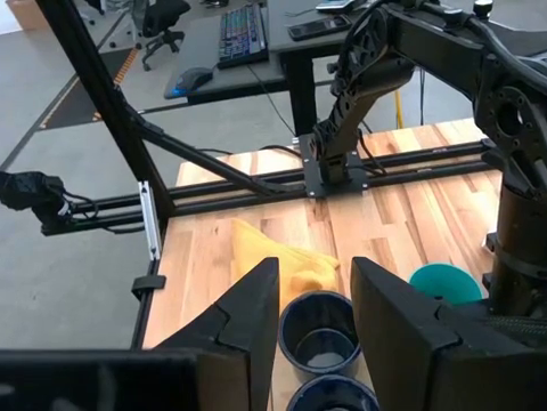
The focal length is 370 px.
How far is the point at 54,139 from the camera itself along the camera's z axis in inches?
112.38

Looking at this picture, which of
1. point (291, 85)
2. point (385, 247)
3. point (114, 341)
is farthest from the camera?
point (114, 341)

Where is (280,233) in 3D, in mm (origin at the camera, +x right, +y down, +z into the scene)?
(15, 54, 712)

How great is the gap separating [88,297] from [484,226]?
1744 millimetres

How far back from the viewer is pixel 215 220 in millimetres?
767

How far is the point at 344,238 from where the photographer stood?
26.82 inches

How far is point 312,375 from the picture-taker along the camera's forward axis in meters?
0.396

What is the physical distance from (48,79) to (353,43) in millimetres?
4199

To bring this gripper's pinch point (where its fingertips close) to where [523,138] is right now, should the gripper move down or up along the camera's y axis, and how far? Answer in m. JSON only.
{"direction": "up", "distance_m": 0.057}

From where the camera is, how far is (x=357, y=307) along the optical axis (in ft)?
0.332

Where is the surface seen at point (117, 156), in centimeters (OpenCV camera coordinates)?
(-106.8, -33.3, 255.8)

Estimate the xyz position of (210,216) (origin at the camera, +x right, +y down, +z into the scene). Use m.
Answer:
(-0.132, 0.023, 0.777)

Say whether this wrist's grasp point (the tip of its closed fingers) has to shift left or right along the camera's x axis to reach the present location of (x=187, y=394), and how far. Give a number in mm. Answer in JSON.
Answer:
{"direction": "left", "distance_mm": 23}

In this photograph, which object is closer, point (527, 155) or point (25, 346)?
point (527, 155)

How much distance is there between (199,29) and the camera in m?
1.358

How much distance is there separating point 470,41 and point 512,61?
62 millimetres

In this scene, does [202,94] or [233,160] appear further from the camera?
[202,94]

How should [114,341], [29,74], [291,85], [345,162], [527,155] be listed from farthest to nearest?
[29,74] > [114,341] > [291,85] > [345,162] > [527,155]

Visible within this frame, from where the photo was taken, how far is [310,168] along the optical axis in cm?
79.6

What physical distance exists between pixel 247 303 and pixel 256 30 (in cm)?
126.7

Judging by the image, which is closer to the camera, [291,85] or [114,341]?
[291,85]

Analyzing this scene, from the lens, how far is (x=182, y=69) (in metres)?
1.124

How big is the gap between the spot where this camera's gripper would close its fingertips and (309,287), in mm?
474

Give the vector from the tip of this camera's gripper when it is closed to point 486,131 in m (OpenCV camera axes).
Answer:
(0.123, -0.067, 0.123)

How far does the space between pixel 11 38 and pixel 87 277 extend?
4629mm

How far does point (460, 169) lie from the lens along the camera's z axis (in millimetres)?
743

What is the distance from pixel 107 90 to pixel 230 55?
1.972 feet
